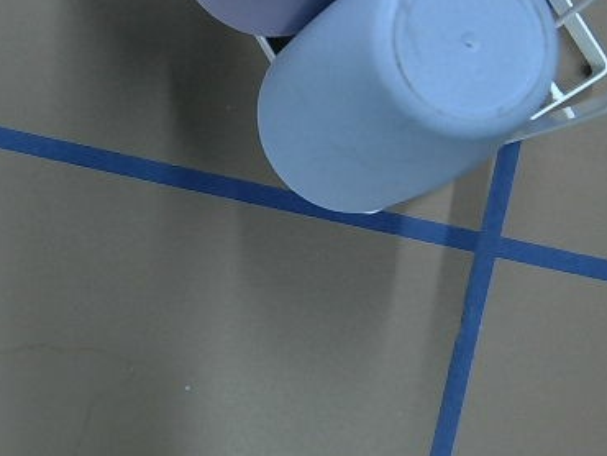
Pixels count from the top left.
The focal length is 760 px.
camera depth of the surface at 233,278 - 0.361 meters
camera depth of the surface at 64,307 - 0.354 meters
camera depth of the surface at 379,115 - 0.217 meters
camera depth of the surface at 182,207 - 0.358 meters
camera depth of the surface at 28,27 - 0.349 meters
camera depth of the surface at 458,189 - 0.370 meters
